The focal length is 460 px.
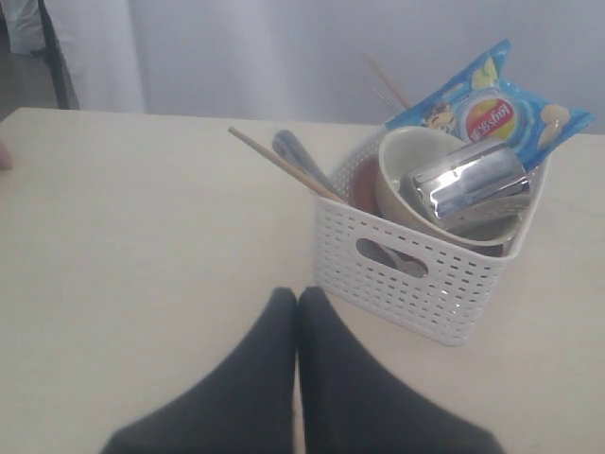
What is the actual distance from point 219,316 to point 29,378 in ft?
0.439

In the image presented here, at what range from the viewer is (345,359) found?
8.1cm

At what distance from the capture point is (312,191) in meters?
0.340

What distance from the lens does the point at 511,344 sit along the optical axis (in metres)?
0.374

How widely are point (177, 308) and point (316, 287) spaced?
0.118 metres

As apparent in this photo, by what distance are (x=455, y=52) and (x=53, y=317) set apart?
0.769m

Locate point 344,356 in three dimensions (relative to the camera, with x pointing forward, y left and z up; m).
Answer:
(0.082, -0.008, -0.026)

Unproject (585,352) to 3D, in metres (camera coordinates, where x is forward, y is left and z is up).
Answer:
(0.373, -0.226, -0.116)

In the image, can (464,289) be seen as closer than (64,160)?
Yes

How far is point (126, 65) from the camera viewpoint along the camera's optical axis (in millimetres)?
837

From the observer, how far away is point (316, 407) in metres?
0.067

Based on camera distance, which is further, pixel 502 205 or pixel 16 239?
pixel 16 239

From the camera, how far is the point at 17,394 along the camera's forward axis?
30.6cm

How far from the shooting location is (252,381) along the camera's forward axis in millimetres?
72

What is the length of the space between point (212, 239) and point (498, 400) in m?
0.278

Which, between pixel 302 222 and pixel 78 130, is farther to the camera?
pixel 78 130

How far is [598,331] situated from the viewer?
0.393 meters

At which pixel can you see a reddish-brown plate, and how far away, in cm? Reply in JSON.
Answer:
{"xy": [364, 189], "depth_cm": 37.6}
